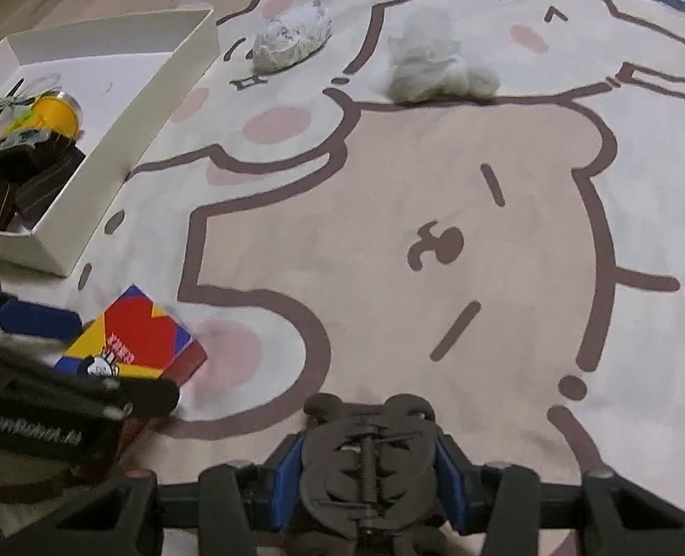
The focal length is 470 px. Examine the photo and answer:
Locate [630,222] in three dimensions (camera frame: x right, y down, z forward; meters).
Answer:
(0.169, -0.038, 0.238)

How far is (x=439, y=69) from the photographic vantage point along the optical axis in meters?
0.291

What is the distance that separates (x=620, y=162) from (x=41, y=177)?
0.401 meters

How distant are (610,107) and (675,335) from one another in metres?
0.192

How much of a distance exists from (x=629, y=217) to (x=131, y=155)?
1.115ft

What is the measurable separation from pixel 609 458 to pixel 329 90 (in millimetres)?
304

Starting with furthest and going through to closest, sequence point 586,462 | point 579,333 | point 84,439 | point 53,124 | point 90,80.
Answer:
point 90,80, point 53,124, point 579,333, point 586,462, point 84,439

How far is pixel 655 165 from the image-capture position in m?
0.261

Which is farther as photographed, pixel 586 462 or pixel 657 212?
pixel 657 212

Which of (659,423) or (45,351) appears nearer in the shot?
(659,423)

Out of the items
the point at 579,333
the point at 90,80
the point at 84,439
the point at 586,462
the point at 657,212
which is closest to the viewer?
the point at 84,439

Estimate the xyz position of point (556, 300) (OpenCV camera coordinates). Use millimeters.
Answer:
(107, 10, 217)

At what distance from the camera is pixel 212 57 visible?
1.272ft

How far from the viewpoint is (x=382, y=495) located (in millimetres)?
111

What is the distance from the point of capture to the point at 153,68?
0.395 m

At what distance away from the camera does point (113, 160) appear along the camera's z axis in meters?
0.295

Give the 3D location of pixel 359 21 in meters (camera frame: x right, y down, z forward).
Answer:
(0.012, -0.237, 0.383)

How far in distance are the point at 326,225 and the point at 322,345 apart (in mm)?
73

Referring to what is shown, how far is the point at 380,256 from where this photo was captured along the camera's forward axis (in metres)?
0.244

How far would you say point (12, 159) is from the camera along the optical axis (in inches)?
10.77

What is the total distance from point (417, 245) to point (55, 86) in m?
0.431

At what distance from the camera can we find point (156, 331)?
211 millimetres

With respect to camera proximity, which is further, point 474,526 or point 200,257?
point 200,257
